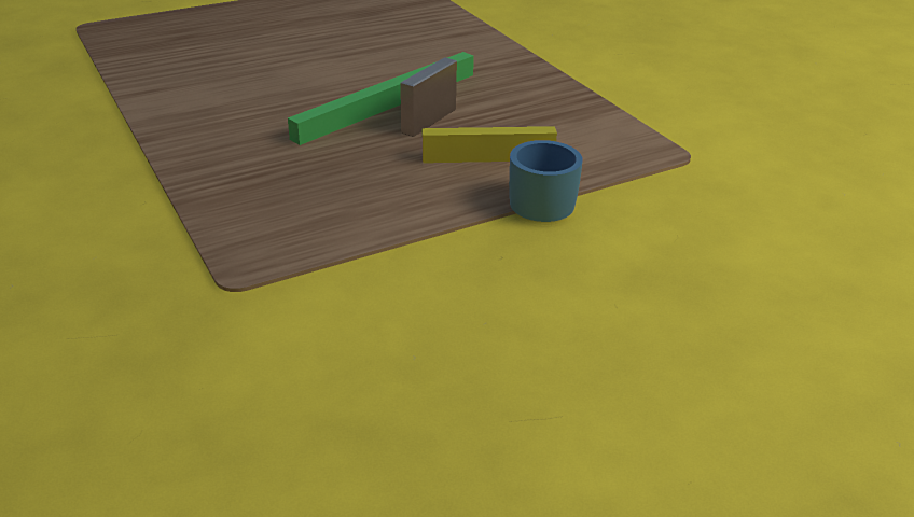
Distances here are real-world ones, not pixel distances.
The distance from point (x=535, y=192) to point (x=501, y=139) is 72 mm.
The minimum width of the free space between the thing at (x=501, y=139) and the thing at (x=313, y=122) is 65 mm.
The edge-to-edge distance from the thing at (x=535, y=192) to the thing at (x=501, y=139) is 32 mm.
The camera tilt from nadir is 55°.
